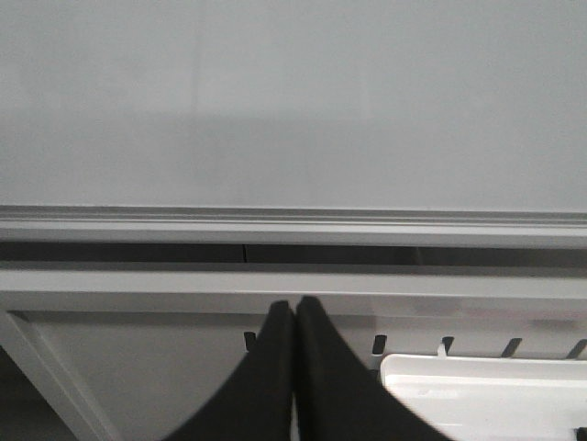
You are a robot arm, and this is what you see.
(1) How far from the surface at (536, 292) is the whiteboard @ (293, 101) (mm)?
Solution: approx. 171 mm
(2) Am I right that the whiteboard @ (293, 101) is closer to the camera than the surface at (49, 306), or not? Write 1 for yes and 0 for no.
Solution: 1
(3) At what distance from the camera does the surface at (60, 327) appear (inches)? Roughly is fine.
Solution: approx. 12 in
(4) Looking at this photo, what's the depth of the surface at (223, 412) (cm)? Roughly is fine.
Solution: approx. 7 cm
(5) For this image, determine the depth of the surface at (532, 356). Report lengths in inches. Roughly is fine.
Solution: approx. 12 in
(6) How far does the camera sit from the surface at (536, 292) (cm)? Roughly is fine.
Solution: approx. 25 cm
